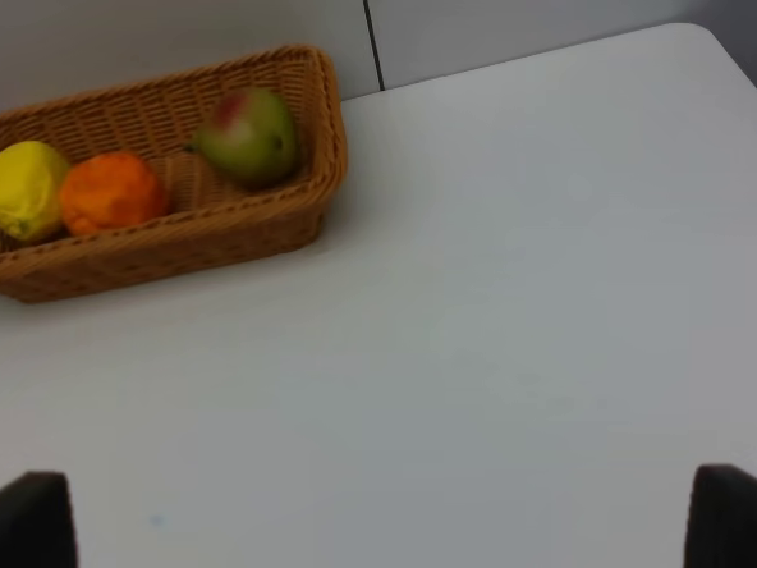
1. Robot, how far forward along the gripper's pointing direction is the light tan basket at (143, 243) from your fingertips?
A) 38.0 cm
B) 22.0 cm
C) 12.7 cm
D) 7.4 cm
A)
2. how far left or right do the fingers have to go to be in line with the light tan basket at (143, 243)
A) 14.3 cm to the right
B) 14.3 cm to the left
B)
